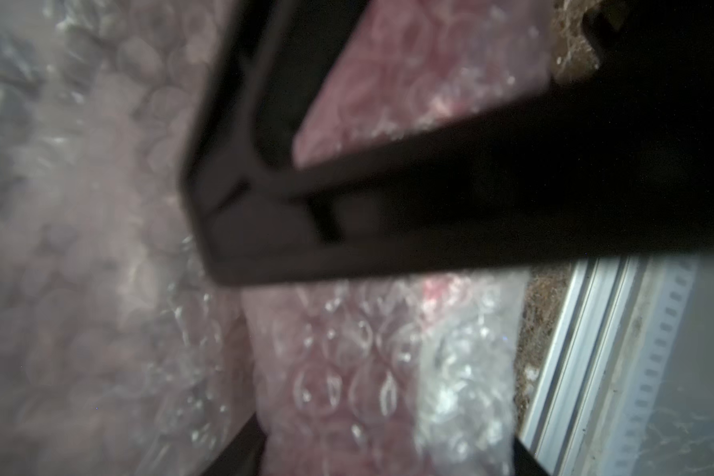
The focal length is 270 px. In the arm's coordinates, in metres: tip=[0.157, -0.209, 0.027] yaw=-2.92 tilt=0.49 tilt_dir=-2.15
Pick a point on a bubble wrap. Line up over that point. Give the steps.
Bubble wrap: pixel (124, 401)
Where the gripper would land: (360, 363)
Error right in the image ≈ -0.077 m
Error up in the image ≈ 0.004 m
Image right, in the arm's axes = (cos(yaw), sin(yaw)) = (cos(-2.92), sin(-2.92)) = (-0.976, -0.220)
Image up, in the arm's axes = (-sin(yaw), cos(yaw)) = (0.220, -0.976)
Move = error right × image right + error up × image up = -0.077 × (-0.976, -0.220) + 0.004 × (0.220, -0.976) = (0.076, 0.013) m
New position = tip + move = (0.157, -0.209) + (0.076, 0.013) = (0.233, -0.196) m
Length of the move = √(0.076² + 0.013²) = 0.077 m
Lined up before the move (within 0.02 m)? 0.077 ≥ 0.02, so no
